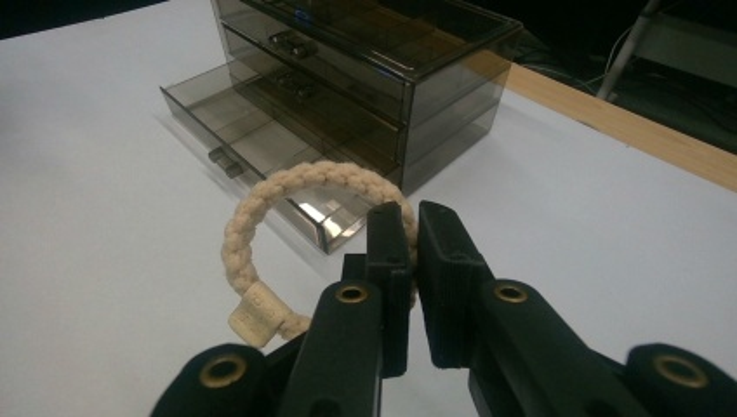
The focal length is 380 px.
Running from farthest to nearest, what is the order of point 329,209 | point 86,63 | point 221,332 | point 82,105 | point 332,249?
point 86,63 → point 82,105 → point 329,209 → point 332,249 → point 221,332

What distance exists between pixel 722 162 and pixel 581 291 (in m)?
0.260

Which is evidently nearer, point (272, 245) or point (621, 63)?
point (272, 245)

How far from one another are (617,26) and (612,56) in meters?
0.113

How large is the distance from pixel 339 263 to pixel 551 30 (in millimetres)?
1945

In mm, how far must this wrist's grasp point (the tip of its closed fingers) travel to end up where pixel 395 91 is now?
144

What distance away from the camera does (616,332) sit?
22.9 centimetres

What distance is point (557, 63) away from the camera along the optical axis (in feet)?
5.959

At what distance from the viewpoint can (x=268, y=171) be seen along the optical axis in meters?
0.314

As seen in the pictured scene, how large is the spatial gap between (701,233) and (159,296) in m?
0.388

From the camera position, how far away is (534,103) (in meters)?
0.398

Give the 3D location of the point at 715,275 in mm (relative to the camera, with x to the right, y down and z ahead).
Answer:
(239, 46, 259)

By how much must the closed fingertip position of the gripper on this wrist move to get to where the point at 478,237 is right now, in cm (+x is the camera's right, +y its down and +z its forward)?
(7.2, 1.5, 16.4)

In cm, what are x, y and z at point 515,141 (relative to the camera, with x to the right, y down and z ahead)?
(13.8, -6.3, 35.4)

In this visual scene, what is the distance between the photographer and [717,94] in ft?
5.332

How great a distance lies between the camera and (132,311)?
22.8 cm

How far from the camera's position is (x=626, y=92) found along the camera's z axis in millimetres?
1740

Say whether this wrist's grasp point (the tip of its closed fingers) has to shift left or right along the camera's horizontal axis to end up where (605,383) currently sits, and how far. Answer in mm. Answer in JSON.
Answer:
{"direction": "right", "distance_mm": 22}

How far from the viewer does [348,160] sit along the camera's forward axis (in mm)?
313

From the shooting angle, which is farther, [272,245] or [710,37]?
[710,37]

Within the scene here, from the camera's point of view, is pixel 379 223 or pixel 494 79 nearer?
pixel 379 223

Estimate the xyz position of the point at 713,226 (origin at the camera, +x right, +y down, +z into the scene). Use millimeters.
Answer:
(265, 14, 288)

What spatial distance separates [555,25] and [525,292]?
2.052 m

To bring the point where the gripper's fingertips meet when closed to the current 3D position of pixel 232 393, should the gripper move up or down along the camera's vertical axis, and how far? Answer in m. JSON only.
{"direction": "down", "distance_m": 0.018}

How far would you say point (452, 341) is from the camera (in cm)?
7.6

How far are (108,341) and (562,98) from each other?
1.593ft

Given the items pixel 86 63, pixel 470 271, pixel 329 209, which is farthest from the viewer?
pixel 86 63
